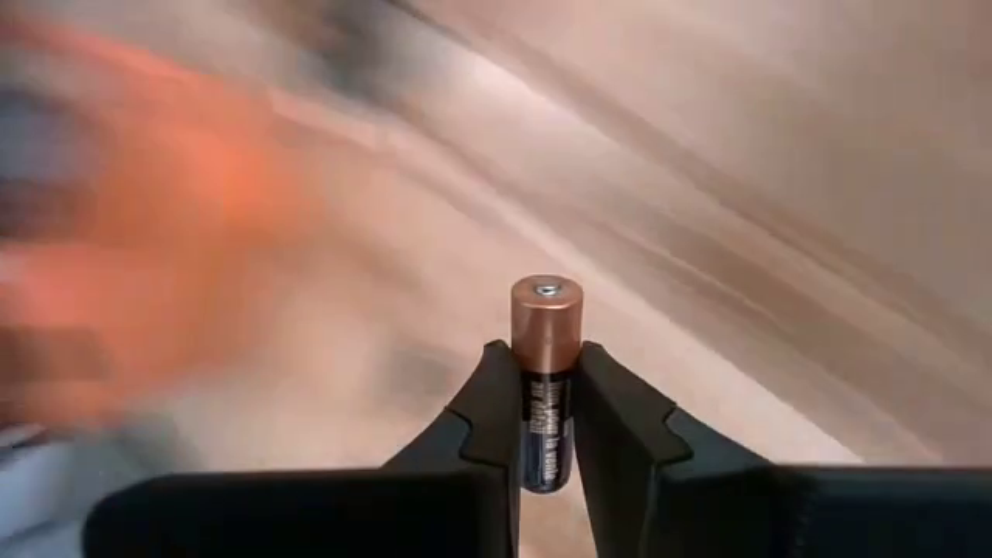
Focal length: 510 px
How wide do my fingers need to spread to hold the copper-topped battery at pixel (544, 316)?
1.4 cm
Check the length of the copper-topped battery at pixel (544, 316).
1.9 cm
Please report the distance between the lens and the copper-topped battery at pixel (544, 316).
9.2 cm
